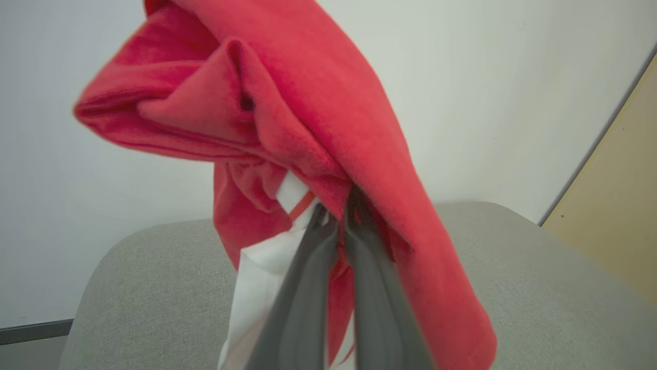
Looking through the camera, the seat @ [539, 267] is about 16.6 in away.
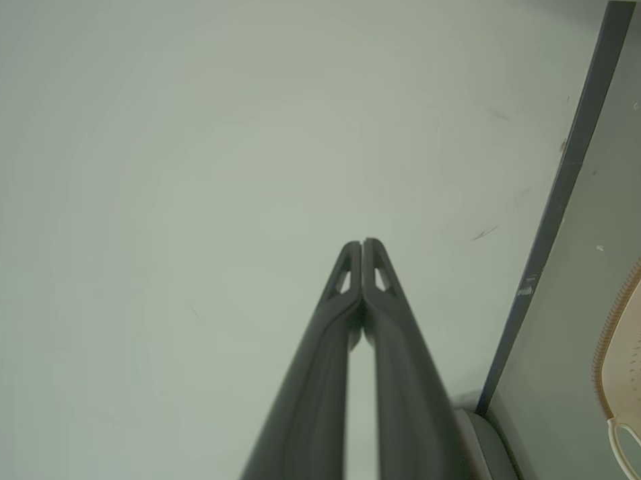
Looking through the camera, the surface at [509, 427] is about 39.2 in away.
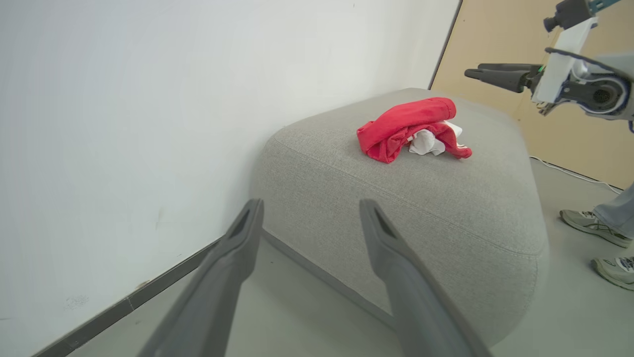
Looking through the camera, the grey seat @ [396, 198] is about 15.0 in away.
